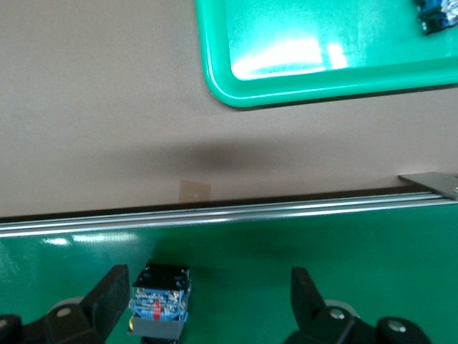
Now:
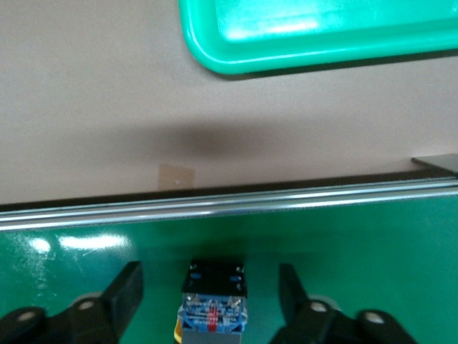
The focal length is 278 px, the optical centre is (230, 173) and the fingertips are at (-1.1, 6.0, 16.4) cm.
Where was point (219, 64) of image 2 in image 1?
[232, 99]
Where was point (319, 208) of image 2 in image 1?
[318, 216]
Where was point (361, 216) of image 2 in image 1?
[356, 223]
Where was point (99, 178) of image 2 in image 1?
[128, 192]
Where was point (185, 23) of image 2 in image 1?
[205, 65]
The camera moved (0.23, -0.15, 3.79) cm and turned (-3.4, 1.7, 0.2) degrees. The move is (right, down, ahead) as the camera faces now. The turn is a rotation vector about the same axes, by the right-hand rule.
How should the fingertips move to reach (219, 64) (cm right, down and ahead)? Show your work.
Match in image 1: (232, 99)
Lens distortion: small
Without the rotation = (232, 99) rotated by (3.4, -1.7, -0.2) degrees = (223, 81)
Parallax in y = 81 - 64 = 17 px
Pixels from centre = 81 - 173 = -92 px
Depth = (focal length * move down - pixels from centre * move ahead) / parallax = (278 * (-0.15) - (-92) * 3.79) / 17 = (-41.7 - (-348.68)) / 17 = 306.98 / 17 = 18.1 cm
Right of the camera = (x - centre x) * depth / focal length = (219 - 230) * 18.1 / 278 = -0.7 cm
Down from the camera = (y - centre y) * depth / focal length = (64 - 173) * 18.1 / 278 = -7.1 cm
Offset = (right, down, depth) - fingertips = (-0.7, -7.1, 18.1) - (-1.1, 6.0, 16.4) = (0.4, -13.1, 1.7) cm
Would the fingertips close on that exact spot? no
